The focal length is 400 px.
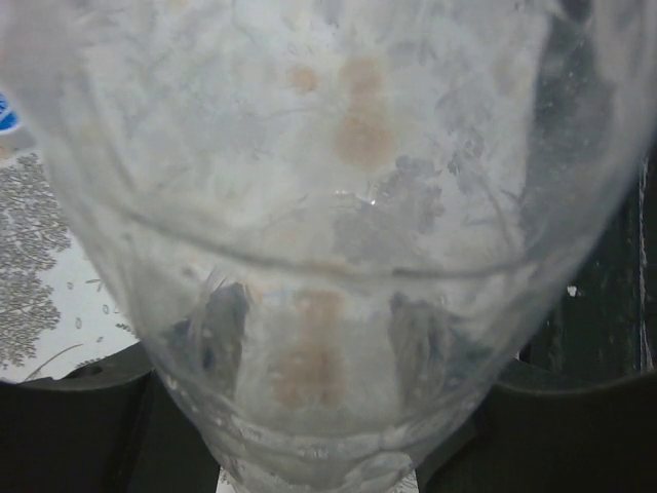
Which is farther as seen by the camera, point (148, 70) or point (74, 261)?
point (148, 70)

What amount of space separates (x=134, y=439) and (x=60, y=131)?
0.829ft

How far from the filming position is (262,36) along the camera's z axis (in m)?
0.268

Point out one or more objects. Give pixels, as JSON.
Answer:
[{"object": "clear bottle", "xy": [329, 258]}]

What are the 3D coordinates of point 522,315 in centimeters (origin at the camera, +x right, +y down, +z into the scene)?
(11.6, 3.8, 23.1)

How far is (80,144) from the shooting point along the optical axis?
0.252 m

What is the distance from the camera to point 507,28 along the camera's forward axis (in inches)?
10.90

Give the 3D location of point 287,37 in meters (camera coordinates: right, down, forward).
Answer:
(-0.021, -0.140, 0.264)

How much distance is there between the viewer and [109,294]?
222 mm

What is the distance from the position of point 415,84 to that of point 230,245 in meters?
0.160

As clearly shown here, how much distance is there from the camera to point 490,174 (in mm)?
259

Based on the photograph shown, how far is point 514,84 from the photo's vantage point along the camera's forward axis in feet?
0.907

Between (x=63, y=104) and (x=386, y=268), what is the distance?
0.751 feet

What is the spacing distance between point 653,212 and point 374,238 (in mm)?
177

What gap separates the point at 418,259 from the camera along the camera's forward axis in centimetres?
23.2

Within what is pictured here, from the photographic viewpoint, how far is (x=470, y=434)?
0.074 m

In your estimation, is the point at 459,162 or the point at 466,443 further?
the point at 459,162

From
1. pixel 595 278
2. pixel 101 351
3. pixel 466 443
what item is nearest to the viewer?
pixel 466 443
